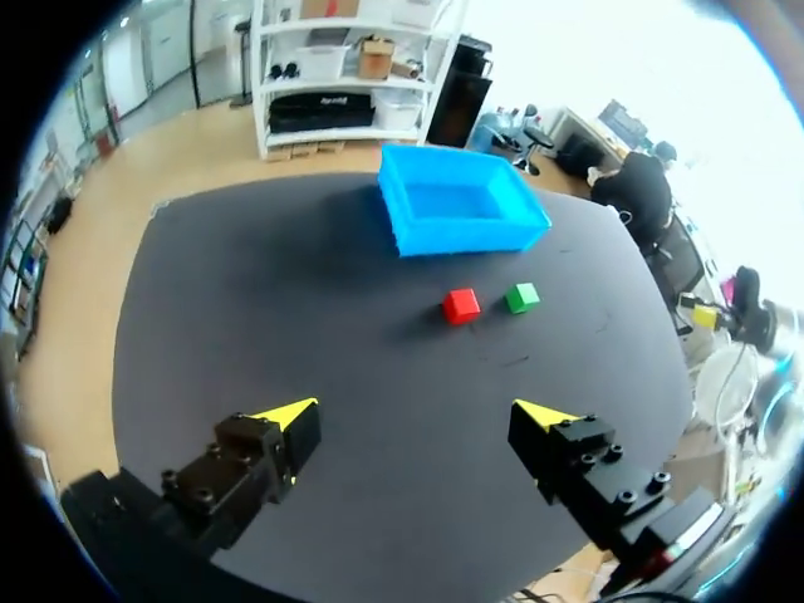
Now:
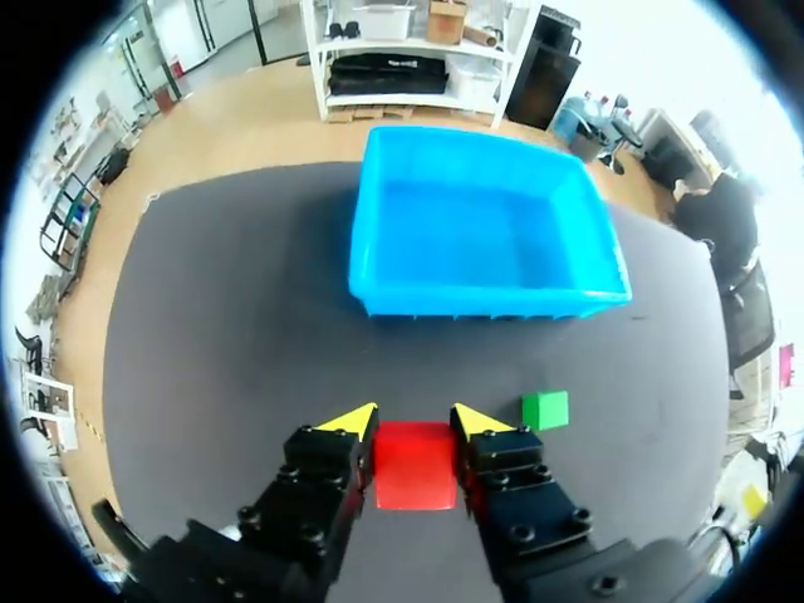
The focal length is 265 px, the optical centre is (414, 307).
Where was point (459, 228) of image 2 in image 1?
[437, 207]
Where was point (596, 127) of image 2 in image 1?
[509, 137]
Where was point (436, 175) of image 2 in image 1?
[416, 176]
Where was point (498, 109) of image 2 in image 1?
[420, 135]
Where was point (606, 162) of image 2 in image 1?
[521, 167]
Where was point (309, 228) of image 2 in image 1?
[337, 212]
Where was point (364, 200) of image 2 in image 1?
[395, 182]
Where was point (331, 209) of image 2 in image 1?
[349, 201]
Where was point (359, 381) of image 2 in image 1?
[403, 297]
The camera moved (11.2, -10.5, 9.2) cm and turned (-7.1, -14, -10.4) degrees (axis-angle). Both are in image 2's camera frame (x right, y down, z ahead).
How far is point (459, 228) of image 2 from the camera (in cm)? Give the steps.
Match in image 1: (437, 207)
Lens distortion: small
Without the rotation = (437, 207) rotated by (7.1, 14, 10.4) degrees = (532, 172)
Disparity in x = 532 - 459 = 73 px
Pixels from centre = 532 - 414 = 118 px
Depth = (focal length * move right - pixels from centre * move ahead) / disparity = (265 * 11.2 - 118 * 9.2) / 73 = (2968 - 1085.6) / 73 = 1882.4 / 73 = 25.8 cm
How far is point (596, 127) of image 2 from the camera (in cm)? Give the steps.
Match in image 1: (509, 137)
Lens distortion: too large to triangulate
Depth by eye: about 116.8 cm
